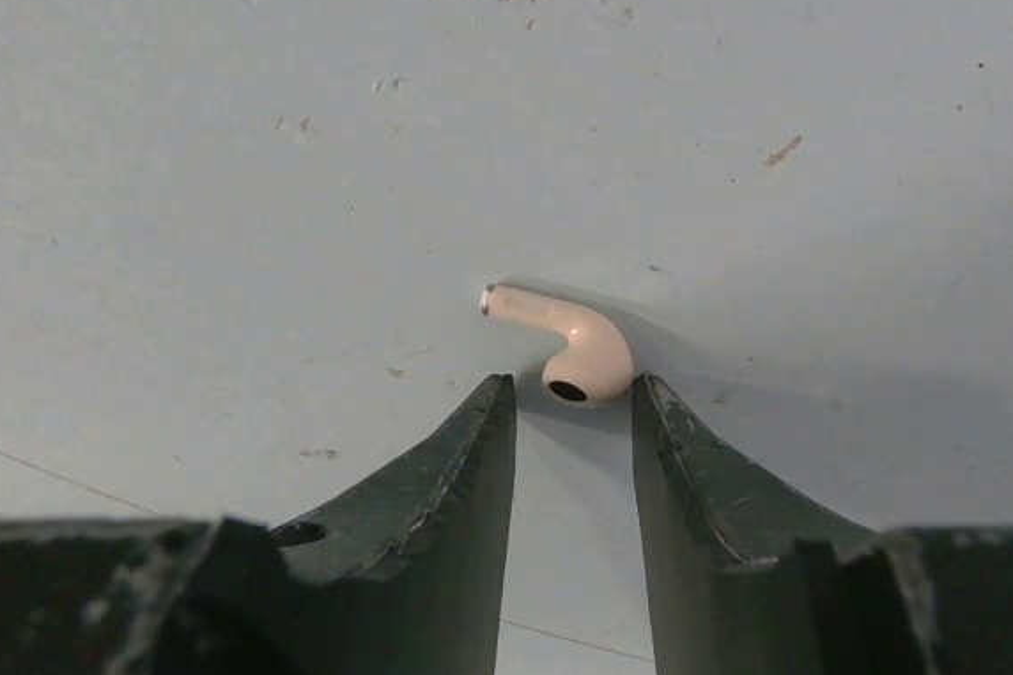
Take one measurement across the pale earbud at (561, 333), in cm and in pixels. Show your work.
Real size ~ 2.7 cm
Endpoints: (525, 290), (615, 397)
Size in the image = sqrt((615 - 525)**2 + (397 - 290)**2) = 140 px
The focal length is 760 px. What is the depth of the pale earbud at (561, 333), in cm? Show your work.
Depth = focal length * real size / size in the image = 760 * 2.7 / 140 = 14.7 cm
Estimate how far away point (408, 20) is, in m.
0.127
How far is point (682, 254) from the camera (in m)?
0.141
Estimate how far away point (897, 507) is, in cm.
16.0
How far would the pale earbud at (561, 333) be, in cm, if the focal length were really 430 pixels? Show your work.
Depth = focal length * real size / size in the image = 430 * 2.7 / 140 = 8.3 cm
